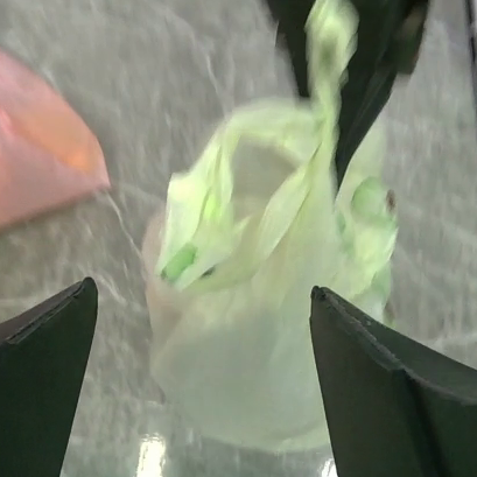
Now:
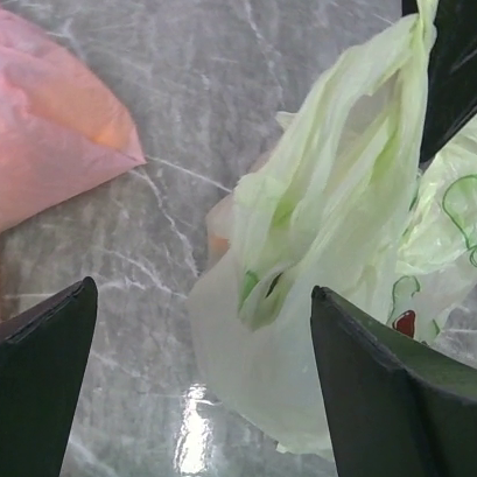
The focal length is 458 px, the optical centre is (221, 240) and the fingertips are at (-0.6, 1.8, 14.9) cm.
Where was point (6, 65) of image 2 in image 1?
out of view
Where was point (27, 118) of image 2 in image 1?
[8, 136]
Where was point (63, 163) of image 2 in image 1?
[36, 179]
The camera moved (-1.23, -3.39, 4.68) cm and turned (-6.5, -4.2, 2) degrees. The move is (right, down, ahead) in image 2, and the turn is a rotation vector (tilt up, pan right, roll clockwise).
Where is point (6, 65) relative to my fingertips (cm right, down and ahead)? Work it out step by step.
In image 1: out of view, so can't triangulate
Depth by eye ~ 31.6 cm
Right of the camera ~ -15.0 cm
Down from the camera ~ -12.2 cm
Offset = (right, down, depth) - fingertips = (-15.0, -12.2, 31.6) - (-0.6, 1.8, 14.9) = (-14.4, -14.0, 16.7) cm
Between the fingers? no
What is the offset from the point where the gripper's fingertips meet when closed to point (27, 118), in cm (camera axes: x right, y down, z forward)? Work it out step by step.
In image 1: (8, 136)
Lens distortion: small
With the camera's turn undone = (8, 136) rotated by (6.5, 4.2, -2) degrees = (37, 91)
Shift in y = 91 - 118 = -27 px
Pixels from centre = 91 - 240 = -149 px
Depth = (focal length * move down - pixels from centre * move ahead) / shift = (458 * (-3.39) - (-149) * 4.68) / (-27) = (-1552.62 - (-697.32)) / (-27) = -855.3 / (-27) = 31.7 cm
Right of the camera = (x - centre x) * depth / focal length = (27 - 221) * 31.7 / 458 = -13.4 cm
Down from the camera = (y - centre y) * depth / focal length = (118 - 240) * 31.7 / 458 = -8.4 cm
Offset = (right, down, depth) - fingertips = (-13.4, -8.4, 31.7) - (-0.6, 1.8, 14.9) = (-12.8, -10.2, 16.8) cm
Between the fingers? no
